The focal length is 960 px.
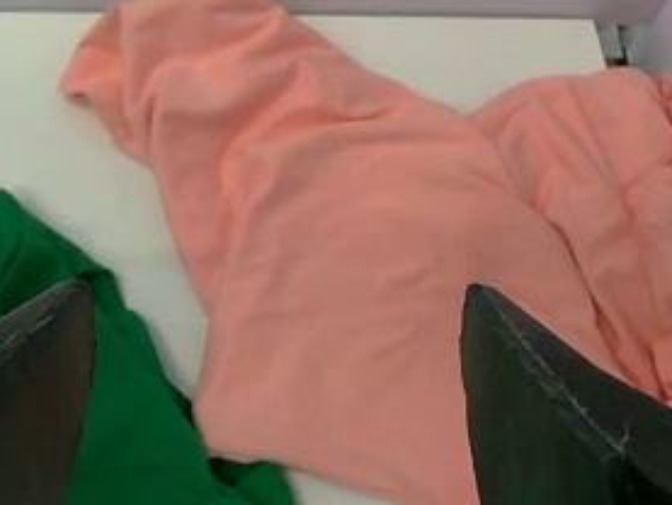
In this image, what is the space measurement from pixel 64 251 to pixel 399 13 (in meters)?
0.269

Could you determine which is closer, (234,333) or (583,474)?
(583,474)

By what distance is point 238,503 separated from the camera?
472mm

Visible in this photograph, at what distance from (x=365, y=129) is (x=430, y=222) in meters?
0.065

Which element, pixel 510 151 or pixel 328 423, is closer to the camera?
pixel 328 423

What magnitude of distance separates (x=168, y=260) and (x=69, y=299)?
40.7cm

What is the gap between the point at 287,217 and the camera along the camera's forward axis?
53.2 cm

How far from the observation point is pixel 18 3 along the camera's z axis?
1.878ft

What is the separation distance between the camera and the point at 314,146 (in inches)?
21.18

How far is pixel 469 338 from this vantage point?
14.0 cm

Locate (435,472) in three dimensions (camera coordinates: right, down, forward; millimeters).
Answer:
(52, 115, 511)

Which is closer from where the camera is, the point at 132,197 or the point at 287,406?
the point at 287,406

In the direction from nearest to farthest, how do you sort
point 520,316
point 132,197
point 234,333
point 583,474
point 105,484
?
point 583,474
point 520,316
point 105,484
point 234,333
point 132,197

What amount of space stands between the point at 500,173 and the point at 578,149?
0.193 feet

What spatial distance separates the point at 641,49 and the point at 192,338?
381 millimetres

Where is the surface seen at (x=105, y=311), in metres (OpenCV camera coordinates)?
(-0.123, 0.031, 0.506)

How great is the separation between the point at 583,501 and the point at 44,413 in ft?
0.229

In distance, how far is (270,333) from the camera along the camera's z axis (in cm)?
51.5

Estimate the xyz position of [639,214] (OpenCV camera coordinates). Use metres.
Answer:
(0.171, -0.022, 0.544)

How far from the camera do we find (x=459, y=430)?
521 millimetres

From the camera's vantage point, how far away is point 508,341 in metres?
0.118

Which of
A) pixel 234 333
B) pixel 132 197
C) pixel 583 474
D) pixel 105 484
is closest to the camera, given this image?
pixel 583 474

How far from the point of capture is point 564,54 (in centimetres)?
63.7
